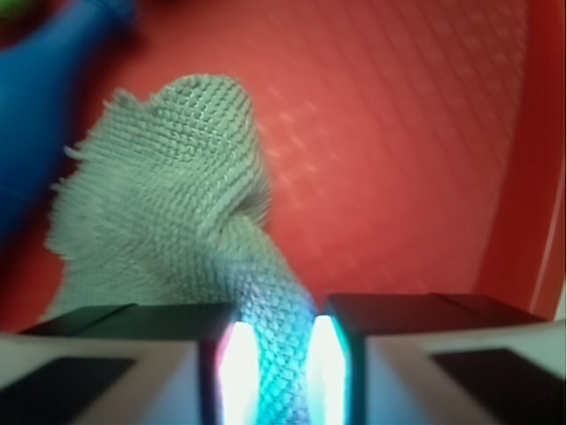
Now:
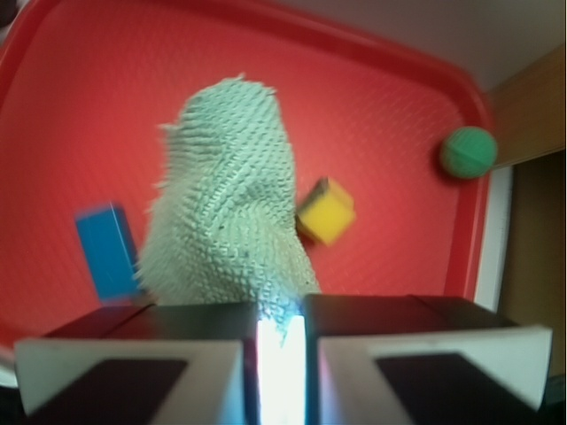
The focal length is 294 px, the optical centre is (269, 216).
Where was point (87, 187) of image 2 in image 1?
out of view
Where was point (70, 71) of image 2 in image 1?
out of view
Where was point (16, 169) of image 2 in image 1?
out of view
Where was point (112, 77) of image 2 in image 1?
out of view
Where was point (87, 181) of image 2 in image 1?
out of view
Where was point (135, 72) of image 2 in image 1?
out of view
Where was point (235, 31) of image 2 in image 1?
out of view
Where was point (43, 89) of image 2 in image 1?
out of view
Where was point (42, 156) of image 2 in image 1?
out of view
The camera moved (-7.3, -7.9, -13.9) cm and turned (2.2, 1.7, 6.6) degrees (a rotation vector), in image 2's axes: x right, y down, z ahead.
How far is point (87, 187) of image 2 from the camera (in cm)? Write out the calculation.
In image 1: out of view, so can't triangulate
Estimated depth ~ 22.8 cm
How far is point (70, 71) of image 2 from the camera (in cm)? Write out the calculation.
In image 1: out of view, so can't triangulate
Estimated depth ~ 23.4 cm
